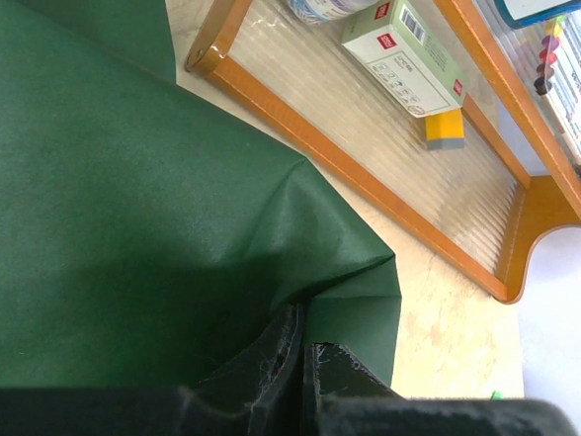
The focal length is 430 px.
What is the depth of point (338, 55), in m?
0.37
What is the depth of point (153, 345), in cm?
14.9
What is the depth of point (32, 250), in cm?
13.1
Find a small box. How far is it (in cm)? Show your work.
Location: (389, 40)
Edges: (382, 84), (432, 35)
Size in pixels = √((432 - 382)² + (84 - 35)²) = 70 px
True size ≈ 5.8 cm
Depth = focal length × true size / size in pixels = 430 × 5.8 / 70 = 35.6 cm
